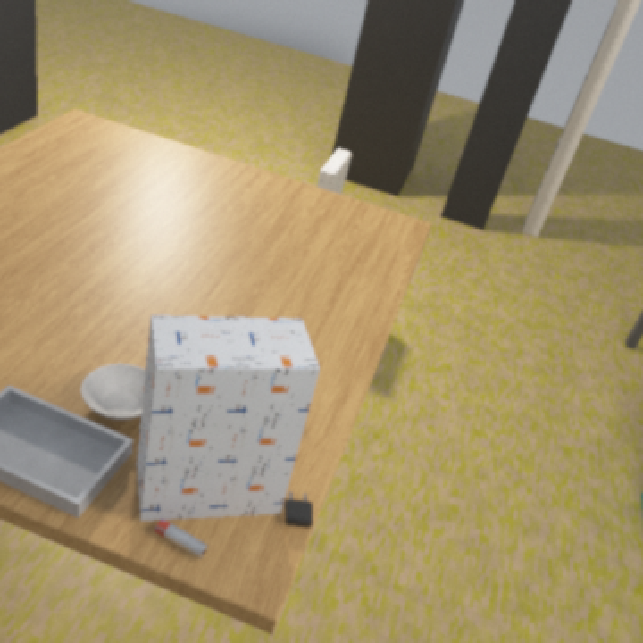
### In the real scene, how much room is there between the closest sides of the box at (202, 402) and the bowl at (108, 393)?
Around 60 mm.

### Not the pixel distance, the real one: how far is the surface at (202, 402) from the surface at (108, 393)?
Around 310 mm.

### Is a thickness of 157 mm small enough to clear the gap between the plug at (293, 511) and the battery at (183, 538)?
No.

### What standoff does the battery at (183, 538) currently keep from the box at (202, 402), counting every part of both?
Around 8 mm.

